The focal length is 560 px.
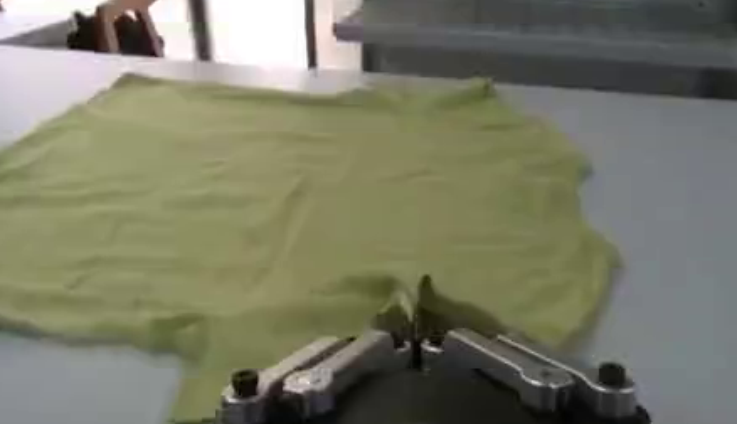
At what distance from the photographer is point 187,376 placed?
28.2 cm

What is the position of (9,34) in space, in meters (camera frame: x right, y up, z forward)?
(-0.575, 0.285, 0.912)

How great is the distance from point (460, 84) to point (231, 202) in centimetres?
33.9

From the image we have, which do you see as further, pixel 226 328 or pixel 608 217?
pixel 608 217

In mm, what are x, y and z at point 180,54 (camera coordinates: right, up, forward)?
(-683, 574, 2059)

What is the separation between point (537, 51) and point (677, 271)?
87.6 centimetres

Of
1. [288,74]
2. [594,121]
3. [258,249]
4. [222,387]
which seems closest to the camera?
[222,387]

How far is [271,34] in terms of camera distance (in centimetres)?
191.9

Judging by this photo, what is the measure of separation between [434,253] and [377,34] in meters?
0.919

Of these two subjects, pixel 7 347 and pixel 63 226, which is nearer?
pixel 7 347

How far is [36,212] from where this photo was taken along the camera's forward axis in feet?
1.381

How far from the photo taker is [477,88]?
0.634 metres

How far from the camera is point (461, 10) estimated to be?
1302 mm

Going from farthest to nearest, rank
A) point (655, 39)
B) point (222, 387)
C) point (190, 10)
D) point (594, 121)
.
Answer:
point (190, 10) → point (655, 39) → point (594, 121) → point (222, 387)

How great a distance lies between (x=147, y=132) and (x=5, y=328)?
27.2 centimetres

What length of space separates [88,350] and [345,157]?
0.864 ft

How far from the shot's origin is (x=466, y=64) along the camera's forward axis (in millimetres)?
1528

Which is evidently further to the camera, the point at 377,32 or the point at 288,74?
the point at 377,32

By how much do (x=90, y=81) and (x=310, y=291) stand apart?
0.513 m

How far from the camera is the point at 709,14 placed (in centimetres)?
128.6

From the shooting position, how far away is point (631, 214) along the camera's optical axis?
16.06 inches

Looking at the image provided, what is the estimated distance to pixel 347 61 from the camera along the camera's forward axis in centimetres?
186.7

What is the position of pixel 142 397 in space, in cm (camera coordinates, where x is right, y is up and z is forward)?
(-10.8, -8.9, 27.2)
